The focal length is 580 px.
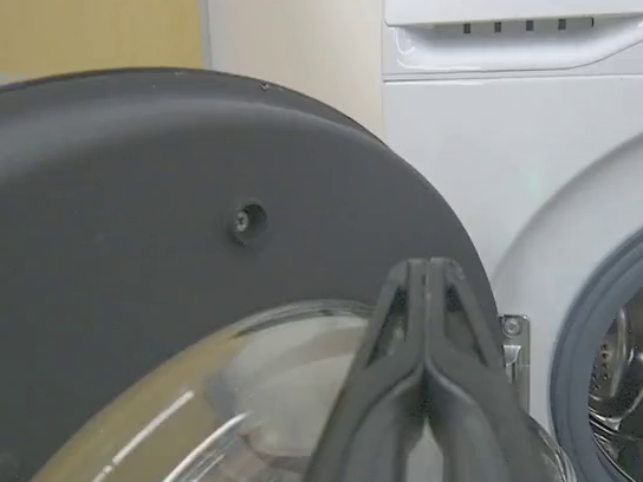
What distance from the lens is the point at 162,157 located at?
0.714ft

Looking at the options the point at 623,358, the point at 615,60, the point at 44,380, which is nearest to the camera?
the point at 44,380

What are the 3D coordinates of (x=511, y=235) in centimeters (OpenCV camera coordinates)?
(13.6, -0.4, 40.5)

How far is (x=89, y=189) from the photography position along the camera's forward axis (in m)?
0.208

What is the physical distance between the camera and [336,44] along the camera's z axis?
937 mm

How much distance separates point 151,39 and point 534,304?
76.8 cm

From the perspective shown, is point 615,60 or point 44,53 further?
point 44,53

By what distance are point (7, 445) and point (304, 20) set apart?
87.6 cm

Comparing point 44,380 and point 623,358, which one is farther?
point 623,358

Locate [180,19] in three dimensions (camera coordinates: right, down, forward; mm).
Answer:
(-227, -362, 1002)

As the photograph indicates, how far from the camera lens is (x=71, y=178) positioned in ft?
0.674

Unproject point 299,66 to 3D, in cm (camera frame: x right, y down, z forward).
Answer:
(-3.5, -28.6, 97.5)

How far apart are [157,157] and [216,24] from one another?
2.919ft

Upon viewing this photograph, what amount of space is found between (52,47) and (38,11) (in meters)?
0.046

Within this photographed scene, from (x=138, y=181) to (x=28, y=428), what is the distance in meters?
0.084

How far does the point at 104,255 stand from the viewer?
0.207 meters

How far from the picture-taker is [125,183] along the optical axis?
212 mm

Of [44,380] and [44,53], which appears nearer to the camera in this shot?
[44,380]

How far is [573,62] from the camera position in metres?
0.363

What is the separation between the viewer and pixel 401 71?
0.414m

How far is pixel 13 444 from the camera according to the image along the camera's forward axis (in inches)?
7.44

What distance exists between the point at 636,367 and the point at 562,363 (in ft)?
1.382

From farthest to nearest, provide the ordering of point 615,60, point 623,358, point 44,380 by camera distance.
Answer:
point 623,358, point 615,60, point 44,380
